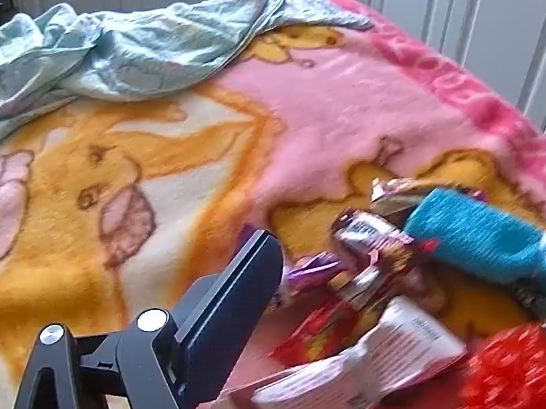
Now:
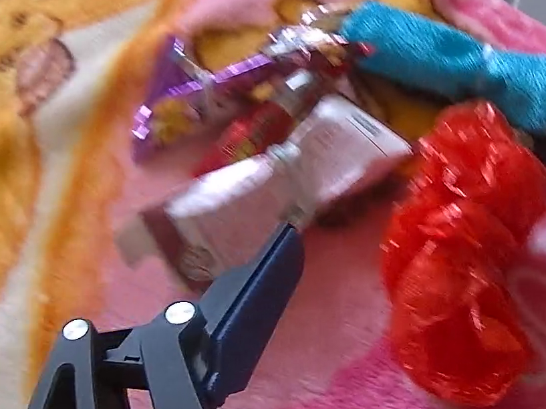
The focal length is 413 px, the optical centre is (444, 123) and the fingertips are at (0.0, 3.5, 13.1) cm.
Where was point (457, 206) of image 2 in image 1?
out of view
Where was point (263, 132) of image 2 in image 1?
[336, 327]
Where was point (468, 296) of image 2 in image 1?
out of view
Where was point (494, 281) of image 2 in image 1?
out of view
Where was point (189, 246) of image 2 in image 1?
out of view
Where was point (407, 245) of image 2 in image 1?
out of view
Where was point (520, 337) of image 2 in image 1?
out of view
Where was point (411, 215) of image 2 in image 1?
out of view
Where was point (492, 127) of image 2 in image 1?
[533, 350]
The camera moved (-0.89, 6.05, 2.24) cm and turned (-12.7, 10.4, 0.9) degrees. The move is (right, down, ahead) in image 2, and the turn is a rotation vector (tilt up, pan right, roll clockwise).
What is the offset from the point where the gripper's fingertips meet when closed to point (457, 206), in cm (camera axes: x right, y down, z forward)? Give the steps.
Same point in image 1: out of view, so can't triangulate
Estimated depth ≈ 13.9 cm
Right of the camera = (x − centre x) × depth ÷ focal length = (457 − 444) × 13.9 ÷ 413 = 0.4 cm
Down from the camera = (y − centre y) × depth ÷ focal length = (206 − 123) × 13.9 ÷ 413 = 2.8 cm
From the fingertips = (right, down, depth) − fingertips = (0.4, 2.8, 13.9) − (0.0, 3.5, 13.1) = (0.4, -0.7, 0.8) cm
Between the fingers? maybe
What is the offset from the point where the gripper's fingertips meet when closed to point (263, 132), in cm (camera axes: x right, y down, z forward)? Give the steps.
Same point in image 1: (336, 327)
Lens distortion: too large to triangulate
Estimated depth ≈ 17.4 cm
Right of the camera ≈ -8.2 cm
Down from the camera ≈ 0.4 cm
From the fingertips = (right, down, depth) − fingertips = (-8.2, 0.4, 17.4) − (0.0, 3.5, 13.1) = (-8.2, -3.1, 4.3) cm
Between the fingers? no
